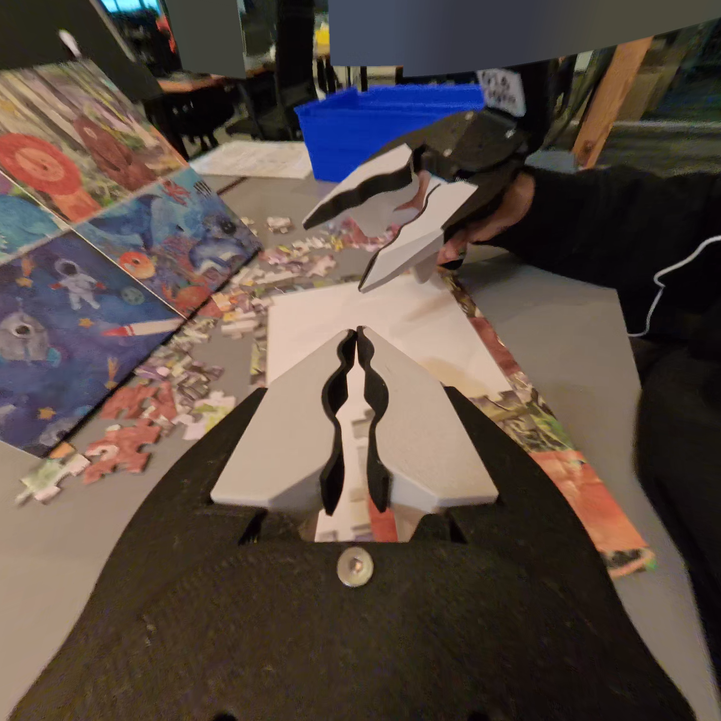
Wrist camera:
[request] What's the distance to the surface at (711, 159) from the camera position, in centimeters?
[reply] 241.1 centimeters, roughly.
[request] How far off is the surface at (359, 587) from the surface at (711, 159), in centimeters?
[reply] Roughly 401.1 centimeters.
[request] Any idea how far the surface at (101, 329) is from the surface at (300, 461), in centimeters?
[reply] ~27.5 centimeters
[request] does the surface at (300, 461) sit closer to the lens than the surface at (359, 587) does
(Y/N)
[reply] N
